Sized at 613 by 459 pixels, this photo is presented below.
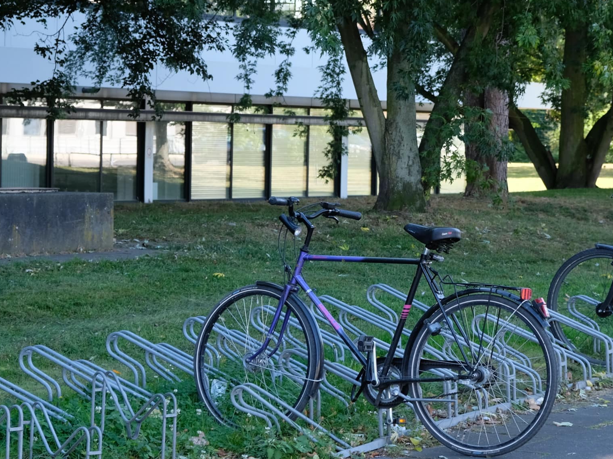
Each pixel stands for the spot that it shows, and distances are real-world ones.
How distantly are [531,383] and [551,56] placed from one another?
30.3 ft

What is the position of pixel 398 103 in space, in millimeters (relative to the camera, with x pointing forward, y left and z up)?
(17213, -1267, 1736)

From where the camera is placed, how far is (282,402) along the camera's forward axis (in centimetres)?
594

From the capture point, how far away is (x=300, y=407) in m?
6.07

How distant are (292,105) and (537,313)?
27.8 metres

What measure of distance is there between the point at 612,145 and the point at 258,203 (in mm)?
44837

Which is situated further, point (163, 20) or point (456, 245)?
point (163, 20)

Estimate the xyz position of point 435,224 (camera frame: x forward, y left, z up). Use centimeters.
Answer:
(1702, -176, 6)

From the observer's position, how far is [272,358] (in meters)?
6.26

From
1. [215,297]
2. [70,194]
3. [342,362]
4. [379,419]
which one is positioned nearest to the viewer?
[379,419]

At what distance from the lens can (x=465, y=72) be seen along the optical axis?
16925mm

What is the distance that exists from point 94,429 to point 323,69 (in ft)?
45.2

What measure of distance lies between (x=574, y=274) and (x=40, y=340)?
3.62 m

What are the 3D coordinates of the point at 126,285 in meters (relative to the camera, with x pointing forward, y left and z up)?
(11.45, 1.62, -0.50)

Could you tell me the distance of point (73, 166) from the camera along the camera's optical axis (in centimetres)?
2981

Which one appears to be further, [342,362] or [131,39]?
[131,39]

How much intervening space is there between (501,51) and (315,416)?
1080 centimetres

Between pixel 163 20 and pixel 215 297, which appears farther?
pixel 163 20

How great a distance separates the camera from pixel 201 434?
231 inches

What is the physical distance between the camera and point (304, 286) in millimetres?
6136

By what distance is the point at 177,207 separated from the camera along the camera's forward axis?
21.1m

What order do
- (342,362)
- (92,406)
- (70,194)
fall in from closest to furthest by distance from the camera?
(92,406) < (342,362) < (70,194)

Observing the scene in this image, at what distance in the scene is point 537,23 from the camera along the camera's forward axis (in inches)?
655
